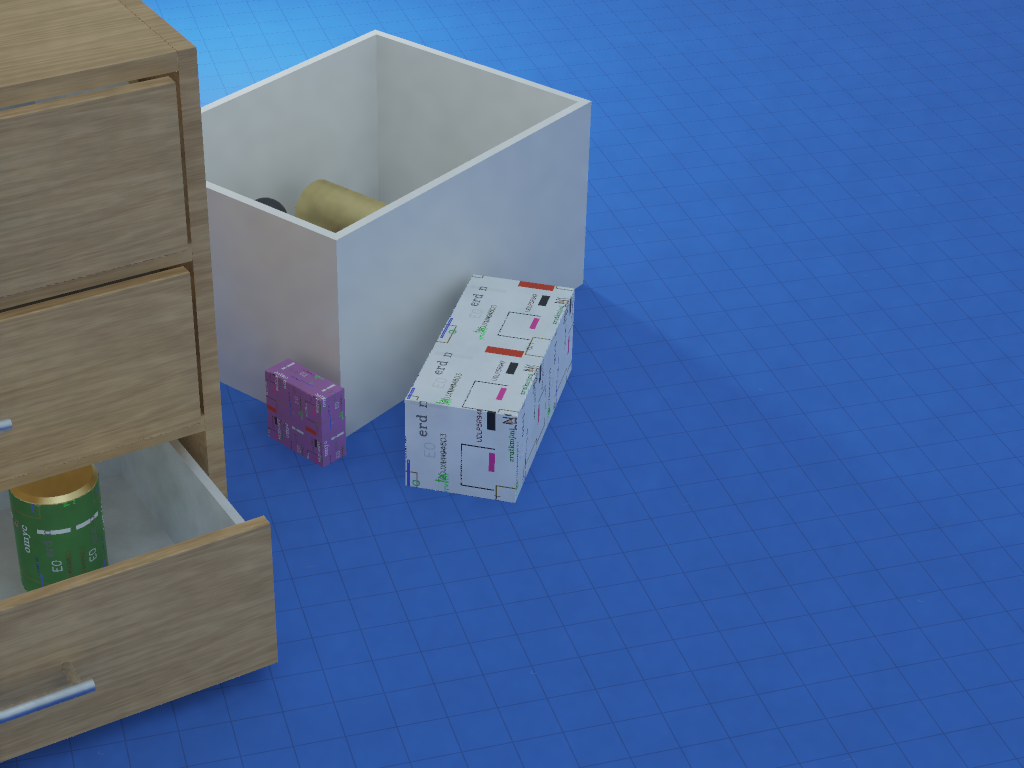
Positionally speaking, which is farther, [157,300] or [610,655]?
[610,655]

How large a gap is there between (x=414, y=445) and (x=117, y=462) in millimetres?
275

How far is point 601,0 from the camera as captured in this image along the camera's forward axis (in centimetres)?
292.0

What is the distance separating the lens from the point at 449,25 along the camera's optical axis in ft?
9.277

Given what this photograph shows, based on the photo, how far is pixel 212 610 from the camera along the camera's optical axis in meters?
1.565

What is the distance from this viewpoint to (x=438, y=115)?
7.291 ft

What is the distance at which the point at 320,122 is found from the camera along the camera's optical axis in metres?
2.204

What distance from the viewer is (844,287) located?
221.2 centimetres

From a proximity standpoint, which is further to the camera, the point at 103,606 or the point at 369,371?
the point at 369,371

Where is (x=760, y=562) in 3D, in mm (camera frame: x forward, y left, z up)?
(1785, -223, -160)

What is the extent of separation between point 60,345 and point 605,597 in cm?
52.4

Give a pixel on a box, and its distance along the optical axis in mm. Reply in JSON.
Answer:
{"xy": [306, 412], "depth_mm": 1877}

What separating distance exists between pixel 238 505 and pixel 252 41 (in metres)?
1.100

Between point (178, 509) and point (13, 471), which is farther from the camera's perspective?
point (178, 509)

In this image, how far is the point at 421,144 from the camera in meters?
2.258

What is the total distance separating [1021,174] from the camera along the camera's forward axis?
2.461 meters

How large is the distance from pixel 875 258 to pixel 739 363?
0.293 m

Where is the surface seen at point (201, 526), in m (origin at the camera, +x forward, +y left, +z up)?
(1.677, 0.262, -0.120)
